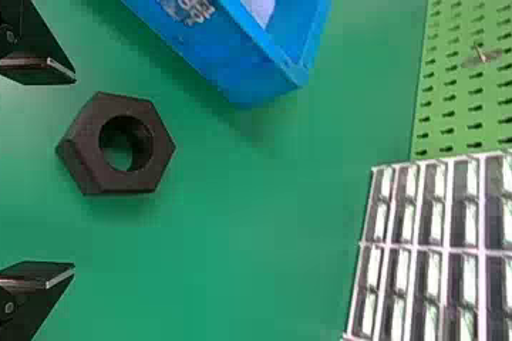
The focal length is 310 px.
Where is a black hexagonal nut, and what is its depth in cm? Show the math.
Pixel: (114, 112)
Edge pixels: (60, 143), (172, 143)
Apparent span = 172 - 60 = 112 px
Real span ≈ 9.5 cm
Depth = focal length · real span / apparent span = 310 · 9.5 / 112 = 26.3 cm
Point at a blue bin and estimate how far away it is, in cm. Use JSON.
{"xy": [255, 60], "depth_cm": 32.8}
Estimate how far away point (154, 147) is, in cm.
27.7
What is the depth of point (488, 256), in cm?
41.3
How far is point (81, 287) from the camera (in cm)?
27.6
